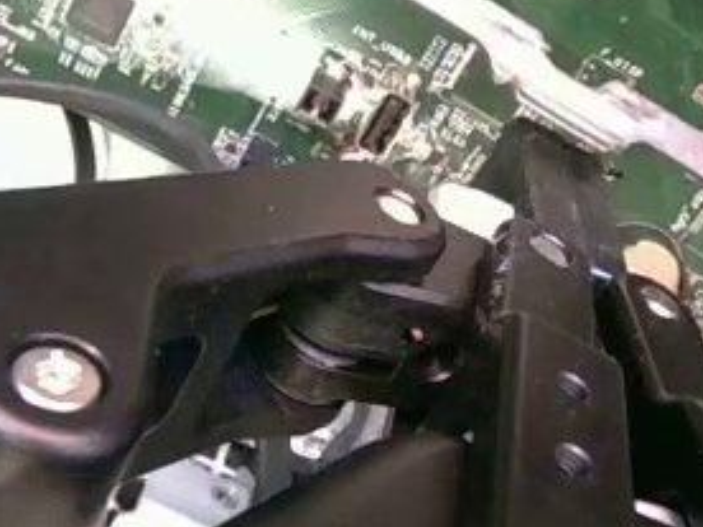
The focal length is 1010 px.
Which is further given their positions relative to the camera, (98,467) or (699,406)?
(699,406)

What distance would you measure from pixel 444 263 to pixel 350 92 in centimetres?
9.5

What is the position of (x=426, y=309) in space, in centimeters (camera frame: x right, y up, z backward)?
(0.9, -0.5, -11.2)

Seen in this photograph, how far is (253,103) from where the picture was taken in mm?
212

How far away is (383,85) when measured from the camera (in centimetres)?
20.6

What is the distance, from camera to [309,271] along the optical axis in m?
0.101

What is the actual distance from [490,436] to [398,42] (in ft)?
0.434

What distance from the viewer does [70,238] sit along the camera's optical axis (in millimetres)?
86

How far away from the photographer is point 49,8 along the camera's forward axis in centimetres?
20.7

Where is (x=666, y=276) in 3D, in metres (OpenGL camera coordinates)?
(0.068, -0.003, -0.213)

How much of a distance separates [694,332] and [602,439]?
0.044 m

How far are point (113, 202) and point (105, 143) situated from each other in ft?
0.474

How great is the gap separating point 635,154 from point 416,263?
113 mm

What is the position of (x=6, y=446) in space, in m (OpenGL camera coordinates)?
(-0.022, -0.012, -0.067)

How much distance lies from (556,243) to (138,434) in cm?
6.9

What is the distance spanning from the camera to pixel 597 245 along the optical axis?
13.7 centimetres

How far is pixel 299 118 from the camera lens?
0.213 meters

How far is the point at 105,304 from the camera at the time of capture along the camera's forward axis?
0.080m

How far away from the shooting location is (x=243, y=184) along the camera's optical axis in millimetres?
105
